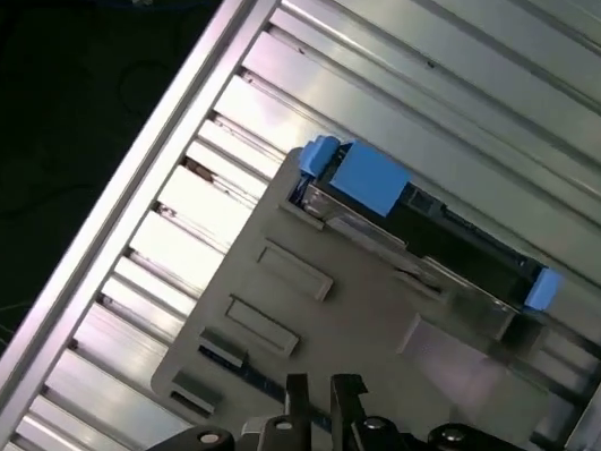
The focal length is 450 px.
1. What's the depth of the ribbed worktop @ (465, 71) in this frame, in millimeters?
The ribbed worktop @ (465, 71) is at a depth of 340 millimeters.
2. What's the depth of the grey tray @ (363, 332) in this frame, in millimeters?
The grey tray @ (363, 332) is at a depth of 325 millimeters.
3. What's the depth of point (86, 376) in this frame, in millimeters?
Point (86, 376) is at a depth of 327 millimeters.
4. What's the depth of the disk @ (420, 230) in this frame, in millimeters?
The disk @ (420, 230) is at a depth of 180 millimeters.
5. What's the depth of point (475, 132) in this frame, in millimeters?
Point (475, 132) is at a depth of 339 millimeters.
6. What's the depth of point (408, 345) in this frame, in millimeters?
Point (408, 345) is at a depth of 322 millimeters.
